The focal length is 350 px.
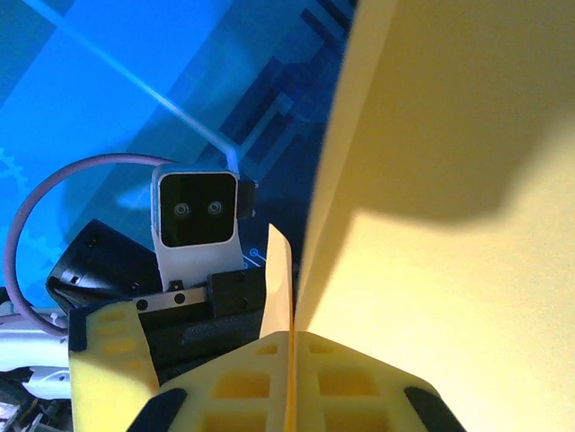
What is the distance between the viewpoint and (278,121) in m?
0.70

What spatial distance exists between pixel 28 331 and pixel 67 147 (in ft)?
1.00

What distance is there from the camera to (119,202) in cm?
61.5

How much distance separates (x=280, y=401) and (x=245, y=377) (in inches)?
0.54

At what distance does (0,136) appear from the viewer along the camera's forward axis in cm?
49.1

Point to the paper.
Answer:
[449,226]

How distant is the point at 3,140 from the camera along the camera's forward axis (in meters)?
0.49

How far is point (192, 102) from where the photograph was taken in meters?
0.66

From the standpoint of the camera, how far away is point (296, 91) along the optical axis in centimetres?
69.8

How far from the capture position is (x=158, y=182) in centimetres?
18.0

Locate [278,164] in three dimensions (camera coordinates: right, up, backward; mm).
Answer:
(-20, 114, -724)

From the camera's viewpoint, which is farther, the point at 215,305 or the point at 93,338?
the point at 215,305

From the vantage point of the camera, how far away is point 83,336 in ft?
0.42

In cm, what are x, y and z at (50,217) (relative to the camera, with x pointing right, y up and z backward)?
(-38.1, 0.4, -55.7)

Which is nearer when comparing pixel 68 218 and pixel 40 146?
pixel 40 146

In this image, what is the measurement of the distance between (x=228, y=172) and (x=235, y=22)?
563 millimetres

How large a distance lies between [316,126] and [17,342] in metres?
0.59

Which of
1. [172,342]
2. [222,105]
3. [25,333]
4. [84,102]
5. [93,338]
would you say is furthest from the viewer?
[222,105]
